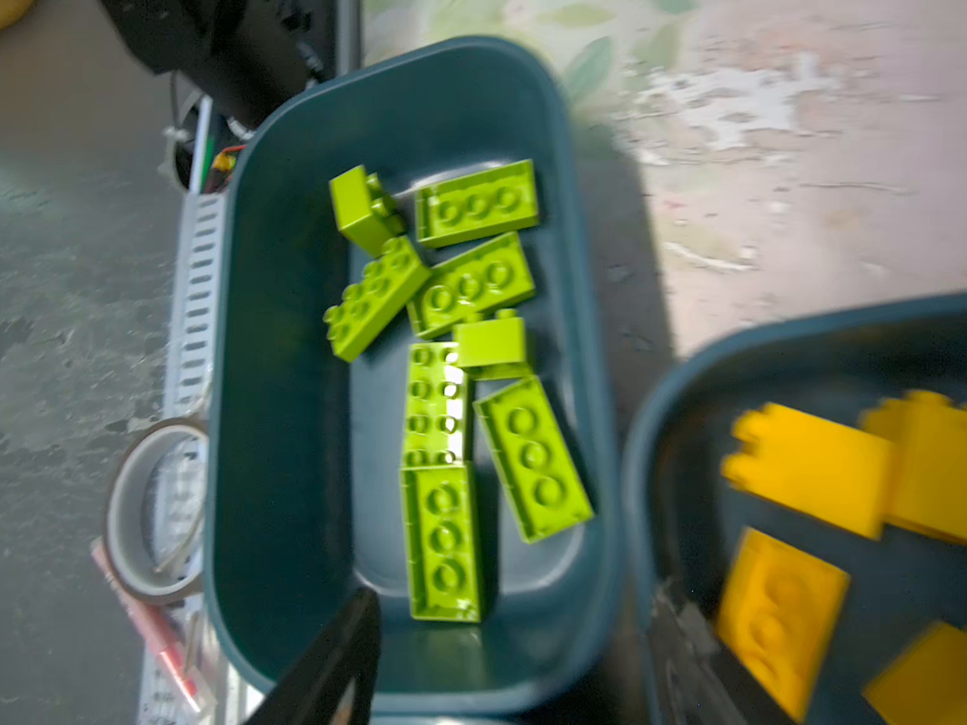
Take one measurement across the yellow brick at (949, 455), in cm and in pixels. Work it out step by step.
True span ≈ 4.0 cm
Edges: (932, 535), (960, 409)
Span in the image = √((960 − 932)² + (535 − 409)²) = 129 px
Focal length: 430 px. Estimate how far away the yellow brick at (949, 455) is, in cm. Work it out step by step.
Depth = focal length × true span ÷ span in the image = 430 × 4.0 ÷ 129 = 13.3 cm
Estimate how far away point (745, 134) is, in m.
0.215
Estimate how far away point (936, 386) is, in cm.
16.7
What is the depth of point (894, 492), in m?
0.143
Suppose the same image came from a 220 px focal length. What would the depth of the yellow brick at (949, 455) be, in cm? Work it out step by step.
Depth = focal length × true span ÷ span in the image = 220 × 4.0 ÷ 129 = 6.8 cm
